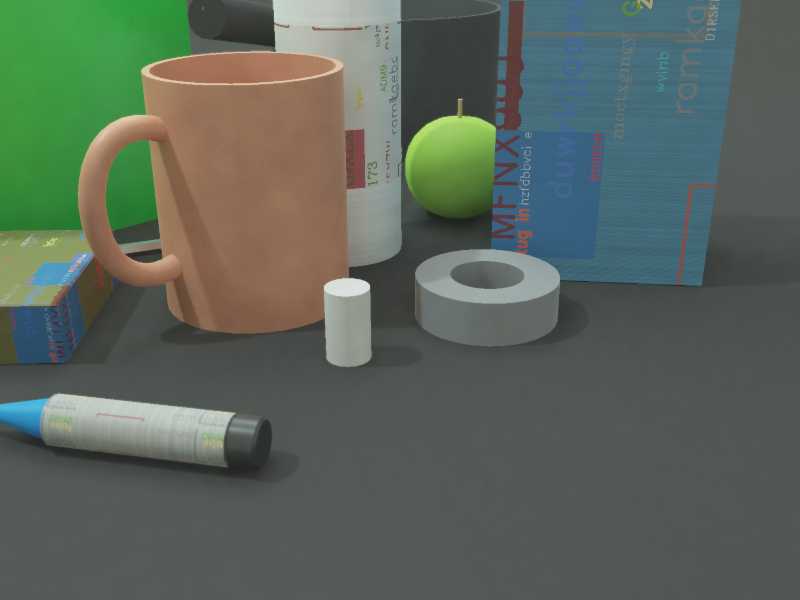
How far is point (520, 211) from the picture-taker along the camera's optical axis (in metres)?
0.42

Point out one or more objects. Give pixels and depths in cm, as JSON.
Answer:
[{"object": "marker", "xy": [145, 430], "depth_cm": 28.9}]

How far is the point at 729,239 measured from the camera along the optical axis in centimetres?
48.9

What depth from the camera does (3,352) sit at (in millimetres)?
356

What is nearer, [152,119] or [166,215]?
[152,119]

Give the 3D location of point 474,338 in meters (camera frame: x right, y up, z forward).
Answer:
(0.030, -0.016, 0.372)

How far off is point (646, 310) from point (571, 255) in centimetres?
4.6

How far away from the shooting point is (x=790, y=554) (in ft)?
0.83

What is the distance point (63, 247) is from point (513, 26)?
21.9cm

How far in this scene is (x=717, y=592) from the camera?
0.24m

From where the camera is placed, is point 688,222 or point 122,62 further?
point 122,62

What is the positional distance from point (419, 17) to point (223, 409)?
1.660ft

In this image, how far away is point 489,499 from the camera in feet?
0.91

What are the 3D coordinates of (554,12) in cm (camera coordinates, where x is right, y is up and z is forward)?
(6.5, 12.2, 38.8)

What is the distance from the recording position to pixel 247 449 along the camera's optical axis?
28.3 centimetres

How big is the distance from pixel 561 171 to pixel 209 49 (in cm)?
80.4

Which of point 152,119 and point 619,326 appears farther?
point 619,326

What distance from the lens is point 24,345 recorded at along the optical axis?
0.35 m
